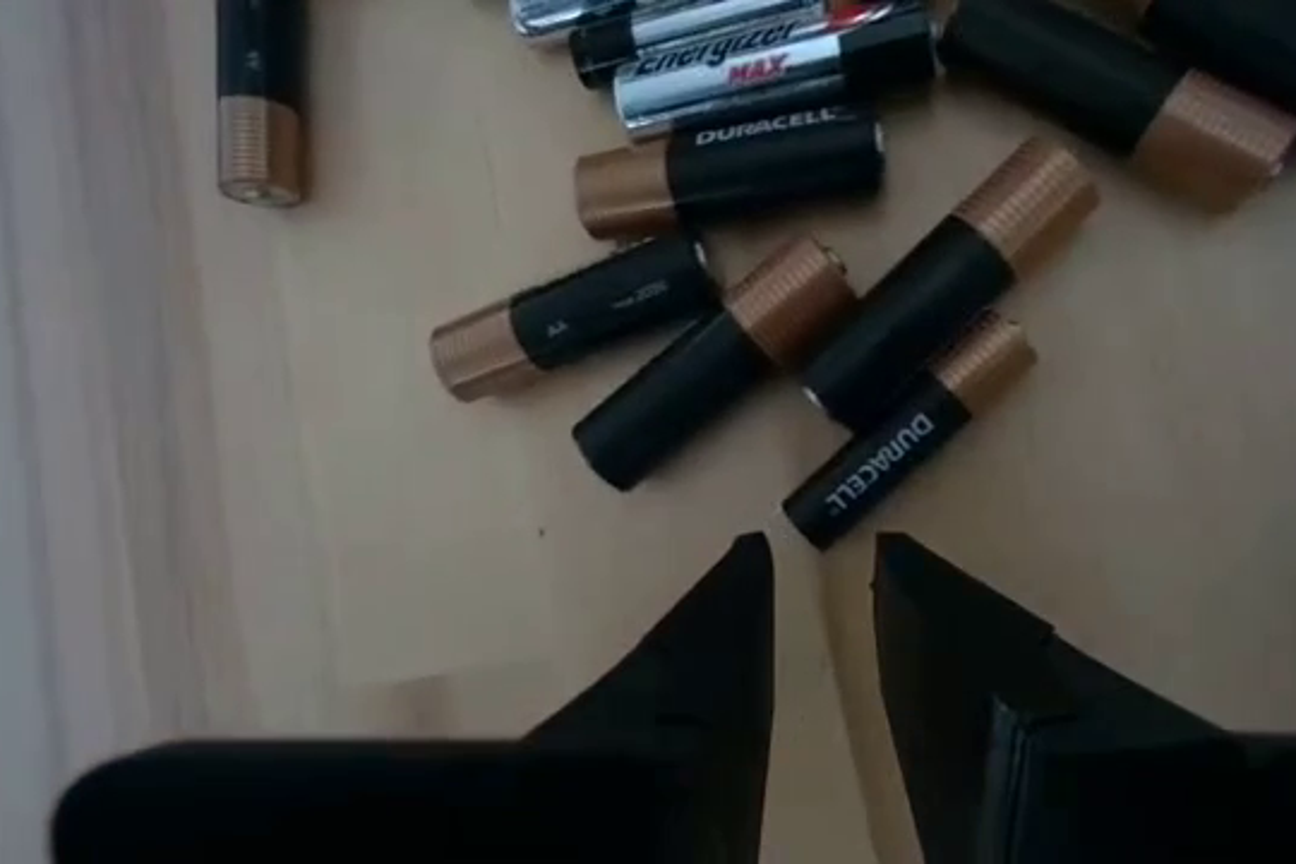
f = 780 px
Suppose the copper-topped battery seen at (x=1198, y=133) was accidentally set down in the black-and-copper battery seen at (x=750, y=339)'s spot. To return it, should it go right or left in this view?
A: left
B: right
B
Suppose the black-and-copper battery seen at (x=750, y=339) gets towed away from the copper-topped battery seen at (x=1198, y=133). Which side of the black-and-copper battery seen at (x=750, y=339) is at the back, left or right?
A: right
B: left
A
